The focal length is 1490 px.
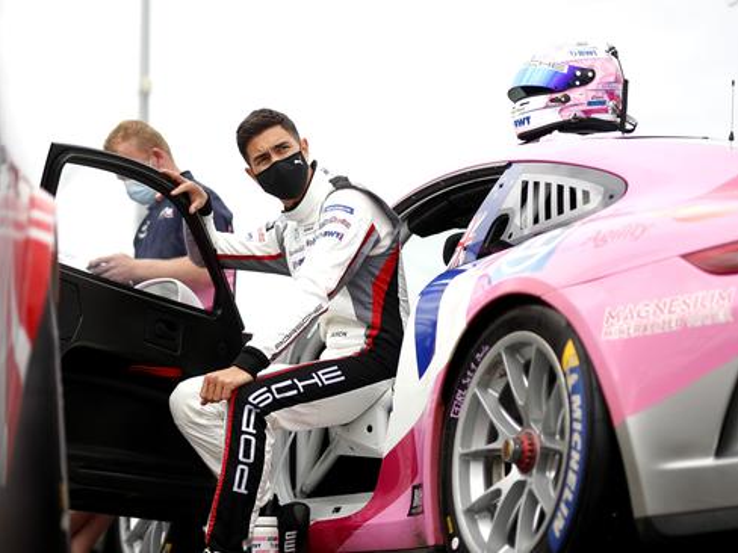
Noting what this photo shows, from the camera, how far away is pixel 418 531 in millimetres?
4822

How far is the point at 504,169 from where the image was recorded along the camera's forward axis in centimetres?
525

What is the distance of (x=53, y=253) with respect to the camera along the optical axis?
2.26m

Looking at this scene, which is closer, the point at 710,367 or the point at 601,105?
the point at 710,367

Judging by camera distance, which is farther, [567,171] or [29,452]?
[567,171]

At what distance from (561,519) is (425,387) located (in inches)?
38.9

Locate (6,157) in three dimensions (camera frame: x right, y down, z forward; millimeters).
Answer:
(-479, -157, 1985)

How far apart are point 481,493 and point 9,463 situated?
2.60 metres

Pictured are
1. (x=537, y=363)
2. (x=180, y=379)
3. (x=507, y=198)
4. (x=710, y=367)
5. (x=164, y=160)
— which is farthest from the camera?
(x=164, y=160)

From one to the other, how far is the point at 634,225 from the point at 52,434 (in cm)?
217

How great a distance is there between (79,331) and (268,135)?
1.18 m

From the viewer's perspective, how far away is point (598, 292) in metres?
3.82

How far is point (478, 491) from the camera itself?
435 centimetres

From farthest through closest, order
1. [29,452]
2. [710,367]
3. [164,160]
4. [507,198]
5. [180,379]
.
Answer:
[164,160], [180,379], [507,198], [710,367], [29,452]

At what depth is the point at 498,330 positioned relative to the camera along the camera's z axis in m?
4.28

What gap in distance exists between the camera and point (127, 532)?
7.23 m

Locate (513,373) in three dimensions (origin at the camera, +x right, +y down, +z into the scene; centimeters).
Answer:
(40, 27, 418)

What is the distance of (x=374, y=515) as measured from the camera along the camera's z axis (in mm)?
5079

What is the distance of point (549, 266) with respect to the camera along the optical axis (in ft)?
13.4

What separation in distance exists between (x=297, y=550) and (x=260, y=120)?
174 centimetres

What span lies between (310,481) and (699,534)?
246 cm

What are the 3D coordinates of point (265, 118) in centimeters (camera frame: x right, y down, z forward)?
(-42, -64, 605)

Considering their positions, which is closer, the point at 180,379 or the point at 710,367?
the point at 710,367
